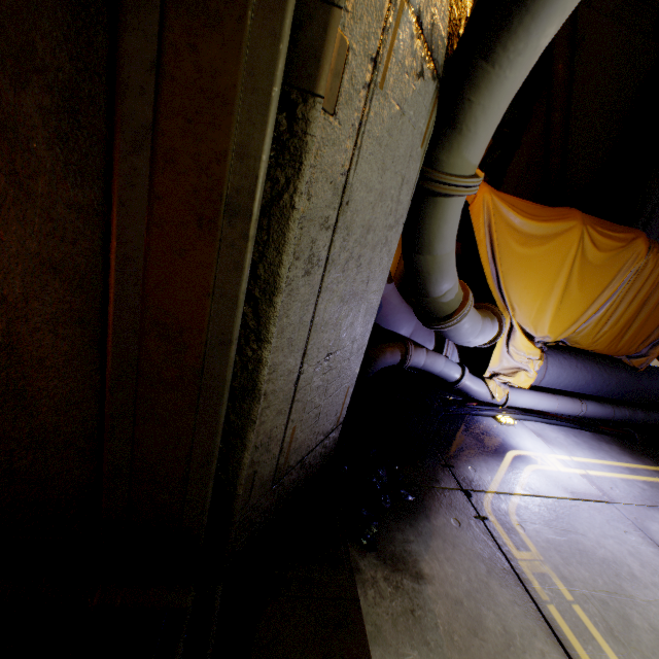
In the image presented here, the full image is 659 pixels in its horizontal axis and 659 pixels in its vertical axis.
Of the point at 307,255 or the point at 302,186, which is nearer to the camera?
the point at 302,186

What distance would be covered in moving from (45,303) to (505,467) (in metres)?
3.45

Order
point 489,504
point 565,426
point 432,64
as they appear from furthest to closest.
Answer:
point 565,426, point 489,504, point 432,64

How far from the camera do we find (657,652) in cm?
177

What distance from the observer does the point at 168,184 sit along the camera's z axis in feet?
2.76

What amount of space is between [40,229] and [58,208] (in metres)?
0.08

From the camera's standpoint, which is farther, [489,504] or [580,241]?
[580,241]

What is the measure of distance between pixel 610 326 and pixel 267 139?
5.39 m

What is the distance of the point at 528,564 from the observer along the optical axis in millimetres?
2092

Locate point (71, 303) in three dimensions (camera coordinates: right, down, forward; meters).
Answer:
(-0.75, -0.08, 0.96)

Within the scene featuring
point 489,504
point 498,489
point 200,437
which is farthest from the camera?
point 498,489

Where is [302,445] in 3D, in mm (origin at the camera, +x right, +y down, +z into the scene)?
(-153, 649, 1846)

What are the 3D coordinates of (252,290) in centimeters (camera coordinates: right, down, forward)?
(-24, -12, 102)

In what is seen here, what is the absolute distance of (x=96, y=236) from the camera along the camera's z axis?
2.97ft

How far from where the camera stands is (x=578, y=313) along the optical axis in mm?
4172

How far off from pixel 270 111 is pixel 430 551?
7.75 ft

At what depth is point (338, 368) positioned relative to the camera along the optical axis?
1.89 m

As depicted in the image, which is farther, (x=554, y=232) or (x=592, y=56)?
(x=592, y=56)

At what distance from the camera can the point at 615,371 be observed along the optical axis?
4.76 metres

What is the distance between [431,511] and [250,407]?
1.82 meters

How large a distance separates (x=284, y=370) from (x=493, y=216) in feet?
10.1

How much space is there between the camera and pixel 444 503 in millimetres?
2414

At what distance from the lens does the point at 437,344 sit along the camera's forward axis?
4105 millimetres
